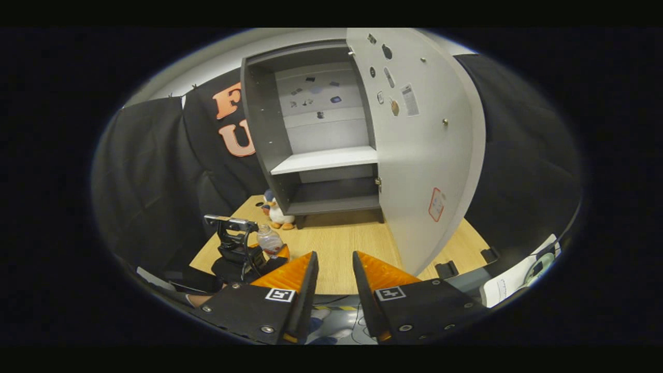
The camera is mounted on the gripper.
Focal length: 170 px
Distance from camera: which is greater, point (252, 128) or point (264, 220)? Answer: point (264, 220)
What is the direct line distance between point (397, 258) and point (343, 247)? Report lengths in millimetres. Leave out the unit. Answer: 208
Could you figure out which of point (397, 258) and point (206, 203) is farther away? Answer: point (206, 203)
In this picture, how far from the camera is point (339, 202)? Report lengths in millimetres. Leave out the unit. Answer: 728
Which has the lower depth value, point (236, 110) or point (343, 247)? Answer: point (343, 247)
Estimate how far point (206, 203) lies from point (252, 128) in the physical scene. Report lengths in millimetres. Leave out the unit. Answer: 998
